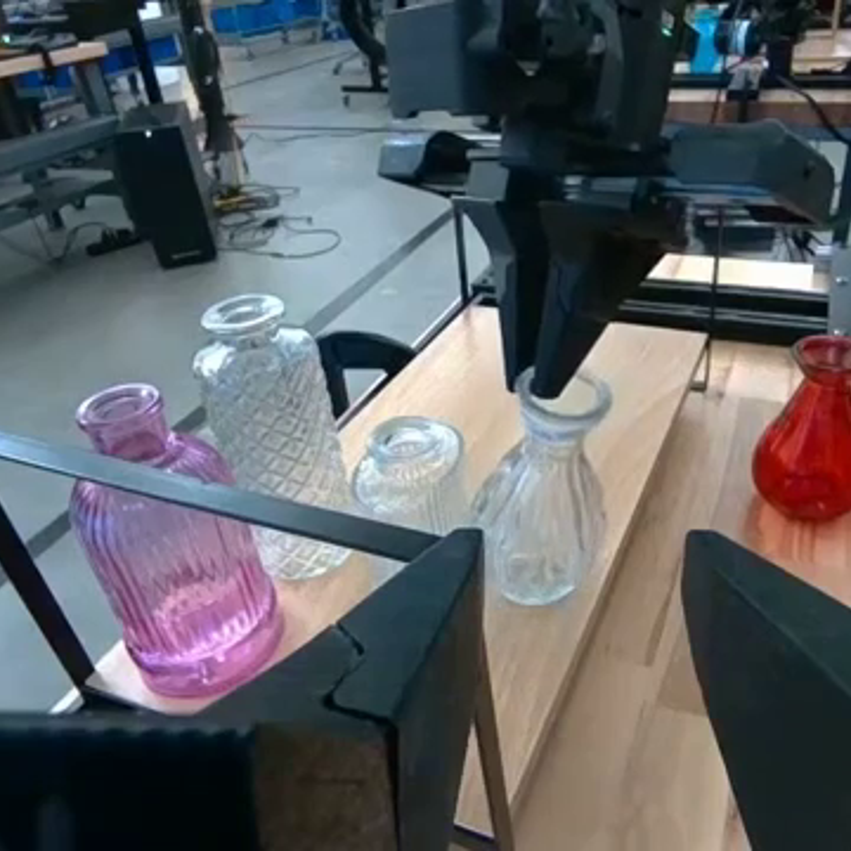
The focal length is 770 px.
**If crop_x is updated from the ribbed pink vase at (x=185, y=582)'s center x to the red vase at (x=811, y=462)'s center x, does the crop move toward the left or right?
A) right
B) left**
A) right

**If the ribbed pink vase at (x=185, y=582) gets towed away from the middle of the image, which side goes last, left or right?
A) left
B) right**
B) right

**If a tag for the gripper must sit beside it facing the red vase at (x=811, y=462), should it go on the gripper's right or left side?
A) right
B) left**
A) right

